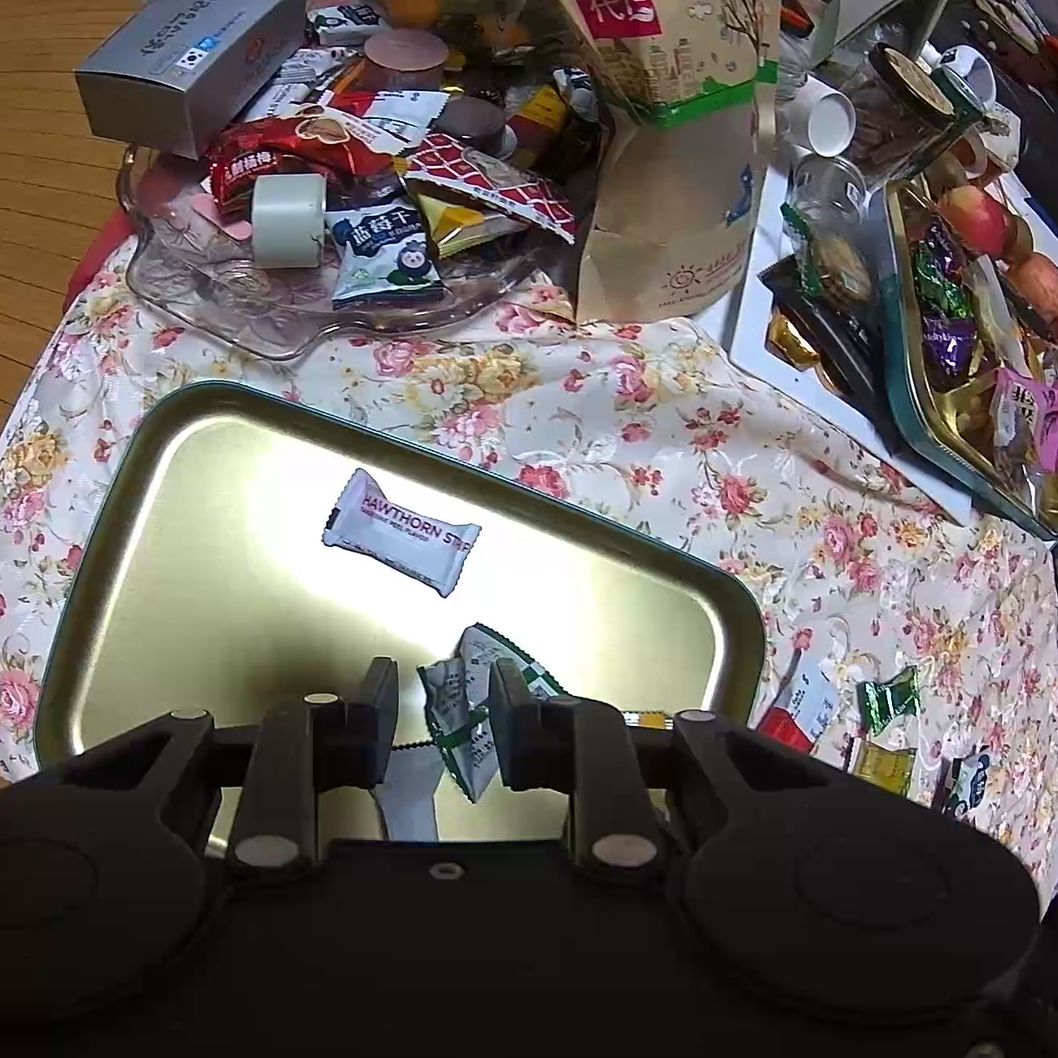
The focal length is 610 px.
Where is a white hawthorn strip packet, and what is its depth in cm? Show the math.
Position in the image: (430, 548)
Endpoints: (337, 504), (464, 560)
Span in pixels = √((464 − 337)² + (560 − 504)²) = 139 px
True span ≈ 6.1 cm
Depth = focal length × true span ÷ span in pixels = 610 × 6.1 ÷ 139 = 26.8 cm
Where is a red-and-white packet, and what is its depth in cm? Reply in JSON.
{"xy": [443, 163], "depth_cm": 25.6}
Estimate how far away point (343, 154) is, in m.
0.244
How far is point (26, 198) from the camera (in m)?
0.595
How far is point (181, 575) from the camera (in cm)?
25.4
